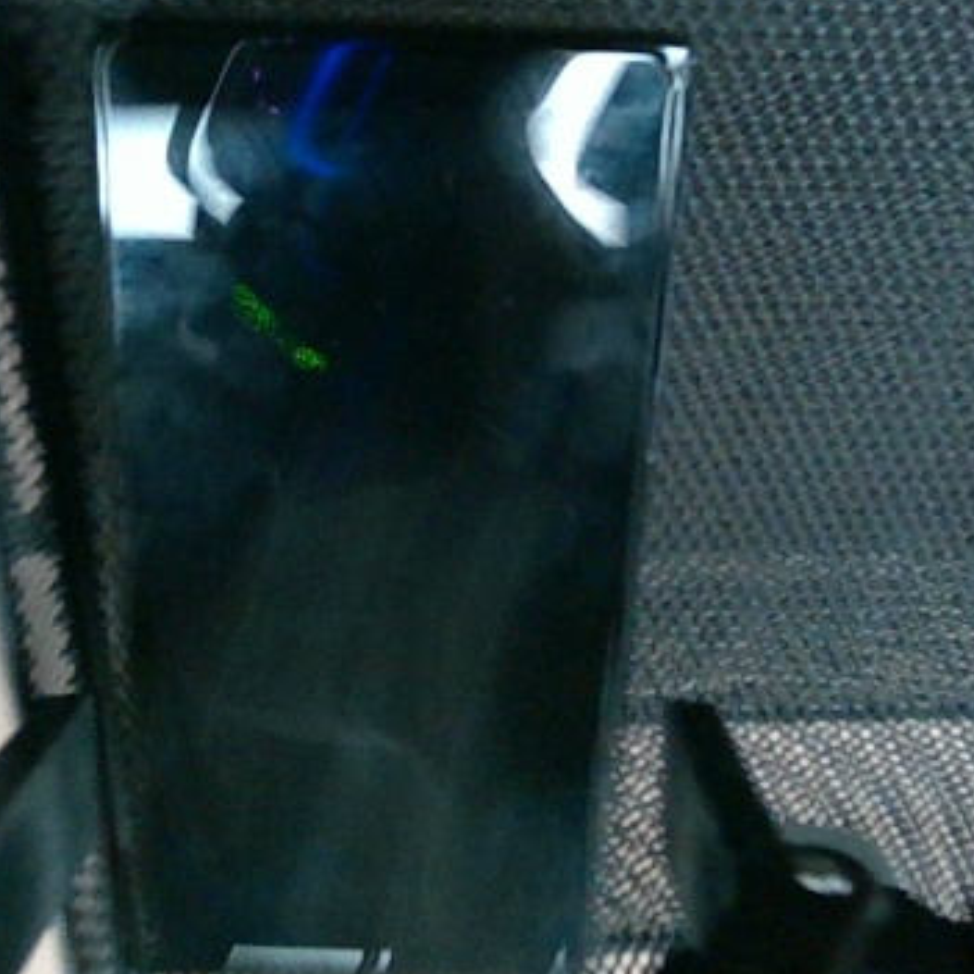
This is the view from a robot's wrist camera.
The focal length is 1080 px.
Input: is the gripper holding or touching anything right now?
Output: It doesn't look like it's gripping anything, though its fingers are close to a glossy dark object.
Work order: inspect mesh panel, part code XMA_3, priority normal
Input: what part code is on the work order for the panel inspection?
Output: The part code is XMA_3.
Input: In the gripper's own coordinates, how far up or down is the long black phone seen at (384, 503) from its approach axis? Use a full sentence.
Output: From the hand camera's perspective, the long black phone seen at (384, 503) is offset from the gripper centerline by 38 mm up.
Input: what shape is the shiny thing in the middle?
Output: It's a long rectangle.
Input: From this vantage point, how far off is the long black phone seen at (384, 503)? Use a full sentence.
Output: By my estimate, the long black phone seen at (384, 503) is 153 mm from the camera.
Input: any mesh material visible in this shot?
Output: Yes, there's woven mesh on the right side of the photo.
